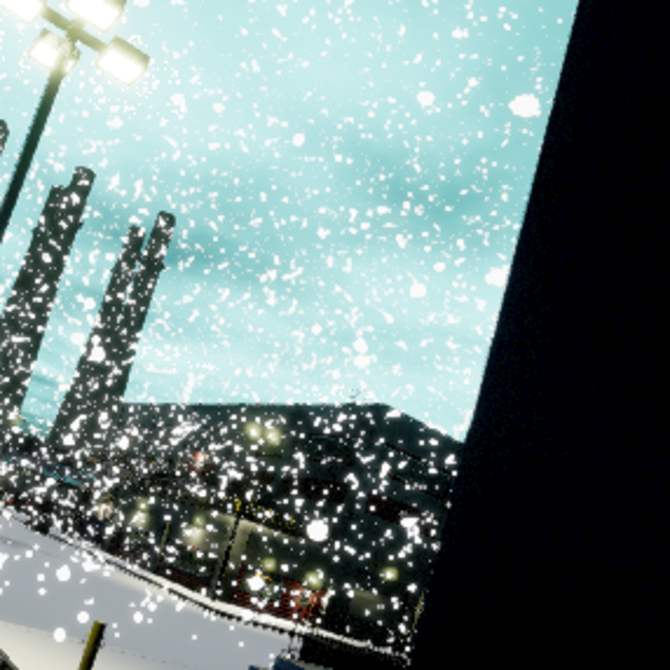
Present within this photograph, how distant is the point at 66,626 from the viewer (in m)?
17.9

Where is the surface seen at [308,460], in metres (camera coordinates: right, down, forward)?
(-2.14, 9.15, 53.35)

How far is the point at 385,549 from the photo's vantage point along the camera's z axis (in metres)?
49.7

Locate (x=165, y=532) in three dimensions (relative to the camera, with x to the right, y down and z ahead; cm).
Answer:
(-1130, 1332, 4767)

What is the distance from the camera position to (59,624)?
17886mm

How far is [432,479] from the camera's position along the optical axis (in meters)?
53.0

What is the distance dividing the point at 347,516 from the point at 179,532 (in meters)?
10.9

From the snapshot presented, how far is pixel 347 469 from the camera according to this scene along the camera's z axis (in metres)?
50.0

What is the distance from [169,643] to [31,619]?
17.3 feet

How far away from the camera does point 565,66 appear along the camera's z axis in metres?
2.32

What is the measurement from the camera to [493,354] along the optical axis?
2.06 m

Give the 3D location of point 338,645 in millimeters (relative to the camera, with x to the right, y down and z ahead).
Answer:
(31, 5916, 13941)

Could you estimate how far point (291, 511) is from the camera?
172 feet

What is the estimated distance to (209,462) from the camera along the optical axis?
62.7 meters
